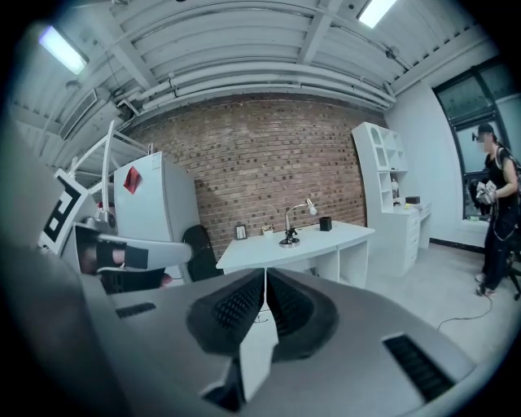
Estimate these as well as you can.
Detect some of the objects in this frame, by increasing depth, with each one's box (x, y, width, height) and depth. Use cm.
- silver desk lamp: [279, 199, 38, 49]; 87.2 cm
- black chair: [182, 225, 42, 57]; 90.7 cm
- dark box: [319, 217, 13, 14]; 103.0 cm
- small photo frame: [234, 225, 13, 15]; 126.6 cm

